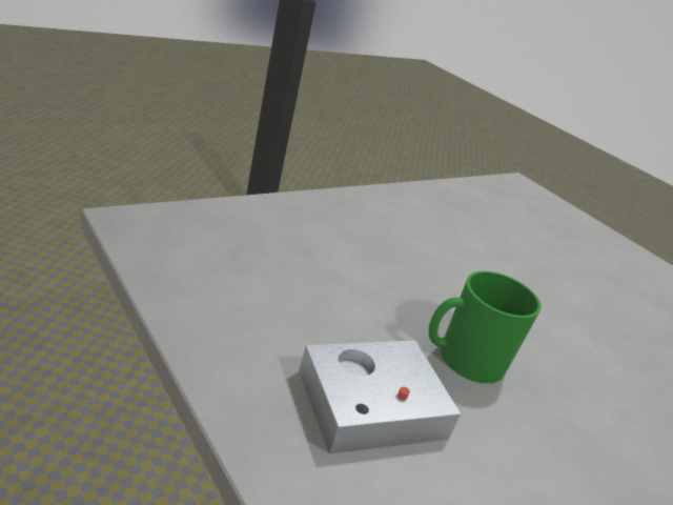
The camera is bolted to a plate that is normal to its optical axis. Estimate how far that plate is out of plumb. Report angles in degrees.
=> 30 deg
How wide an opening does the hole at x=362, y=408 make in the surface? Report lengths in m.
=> 0.012 m
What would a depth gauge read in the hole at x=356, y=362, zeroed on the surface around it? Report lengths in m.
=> 0.012 m
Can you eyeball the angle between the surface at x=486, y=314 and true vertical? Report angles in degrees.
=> 0 deg
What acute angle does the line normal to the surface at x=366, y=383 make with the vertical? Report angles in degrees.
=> 0 deg
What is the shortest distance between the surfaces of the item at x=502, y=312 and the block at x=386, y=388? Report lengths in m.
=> 0.022 m
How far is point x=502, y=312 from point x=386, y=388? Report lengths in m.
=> 0.138 m
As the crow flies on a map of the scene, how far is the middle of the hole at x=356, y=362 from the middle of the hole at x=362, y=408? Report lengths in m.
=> 0.057 m
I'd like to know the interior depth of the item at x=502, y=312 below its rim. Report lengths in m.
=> 0.086 m
